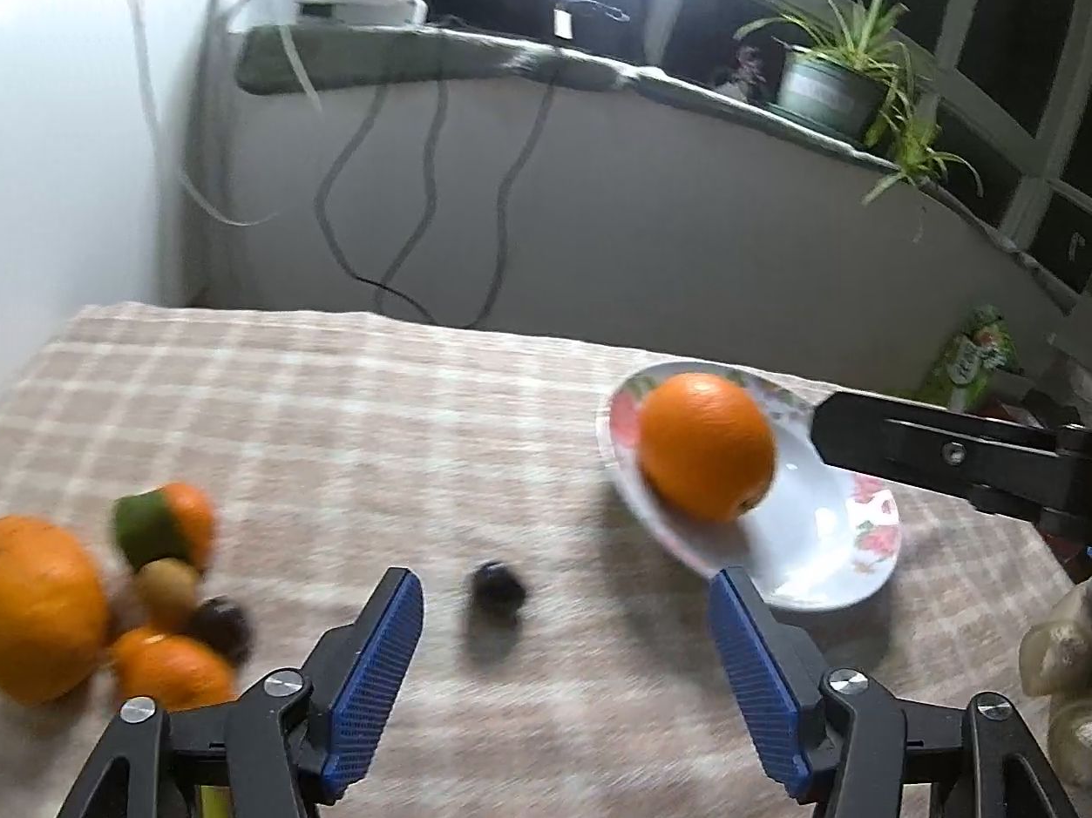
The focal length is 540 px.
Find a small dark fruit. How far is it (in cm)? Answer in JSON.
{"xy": [498, 589], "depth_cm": 19.8}
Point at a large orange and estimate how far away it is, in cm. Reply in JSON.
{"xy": [706, 442], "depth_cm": 22.8}
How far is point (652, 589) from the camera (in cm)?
23.5
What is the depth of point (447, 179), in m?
0.52
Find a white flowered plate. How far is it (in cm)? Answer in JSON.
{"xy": [813, 564], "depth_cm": 25.0}
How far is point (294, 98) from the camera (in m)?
0.43
